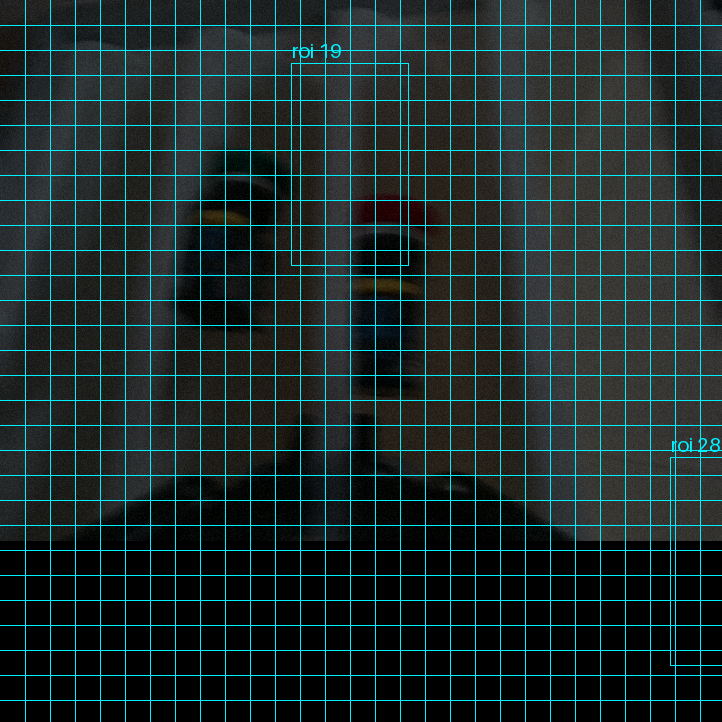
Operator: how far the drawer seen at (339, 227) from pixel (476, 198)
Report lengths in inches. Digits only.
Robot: 4.2
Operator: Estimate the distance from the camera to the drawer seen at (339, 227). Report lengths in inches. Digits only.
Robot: 6.1
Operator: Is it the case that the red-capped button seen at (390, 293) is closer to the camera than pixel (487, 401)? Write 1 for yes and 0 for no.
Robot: 1
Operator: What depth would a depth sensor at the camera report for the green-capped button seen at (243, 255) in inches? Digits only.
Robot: 6.9
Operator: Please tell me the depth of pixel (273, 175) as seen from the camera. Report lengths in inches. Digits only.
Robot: 7.9
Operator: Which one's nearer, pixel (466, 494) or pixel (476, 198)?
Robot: pixel (466, 494)
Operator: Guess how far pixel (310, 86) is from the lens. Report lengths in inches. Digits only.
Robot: 9.0
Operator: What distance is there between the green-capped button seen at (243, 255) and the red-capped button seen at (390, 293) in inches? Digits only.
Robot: 2.4
